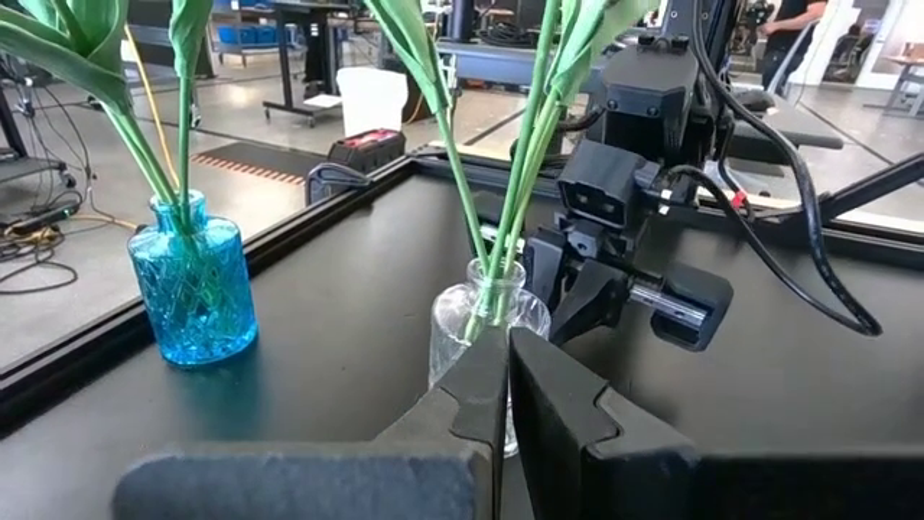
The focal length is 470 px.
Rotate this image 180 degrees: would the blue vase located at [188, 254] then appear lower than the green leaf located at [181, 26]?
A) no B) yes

A)

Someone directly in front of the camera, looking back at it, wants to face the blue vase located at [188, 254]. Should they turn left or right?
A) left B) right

B)

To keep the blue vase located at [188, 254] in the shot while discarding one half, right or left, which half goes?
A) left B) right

B)

